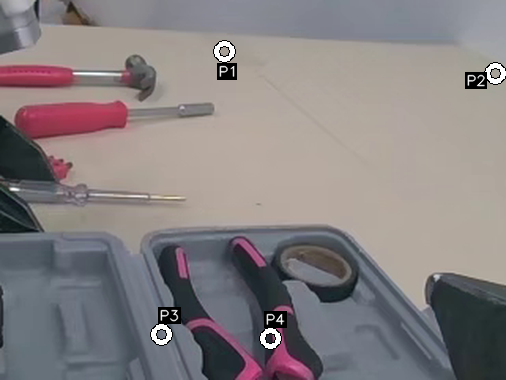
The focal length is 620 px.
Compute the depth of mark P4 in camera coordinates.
roughly 26.2 centimetres

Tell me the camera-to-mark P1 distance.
roughly 73.7 centimetres

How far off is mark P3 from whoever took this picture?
roughly 25.0 centimetres

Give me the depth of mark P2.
roughly 87.5 centimetres

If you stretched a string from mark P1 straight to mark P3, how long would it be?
roughly 53.5 centimetres

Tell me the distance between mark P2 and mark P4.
roughly 72.2 centimetres

